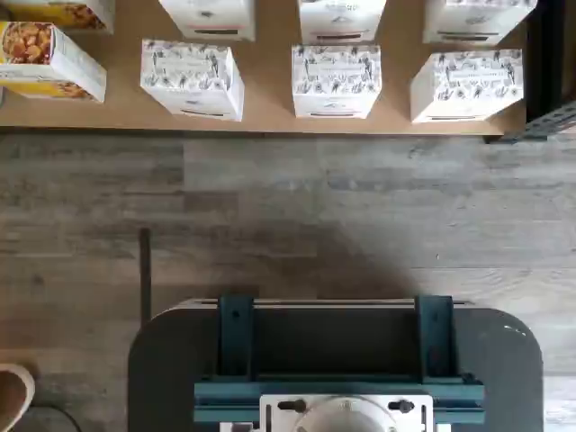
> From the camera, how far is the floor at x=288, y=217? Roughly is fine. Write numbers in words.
One hundred centimetres.
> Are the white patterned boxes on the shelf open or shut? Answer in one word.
Shut
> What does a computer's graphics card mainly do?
Renders images for display
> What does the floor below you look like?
It is a grey-brown floor with a wood-plank look.
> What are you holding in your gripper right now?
Nothing
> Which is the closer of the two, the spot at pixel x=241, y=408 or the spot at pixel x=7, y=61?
The spot at pixel x=241, y=408.
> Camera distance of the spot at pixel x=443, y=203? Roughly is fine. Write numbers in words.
Ninety-nine centimetres.
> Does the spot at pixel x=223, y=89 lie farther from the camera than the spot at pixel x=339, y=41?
No.
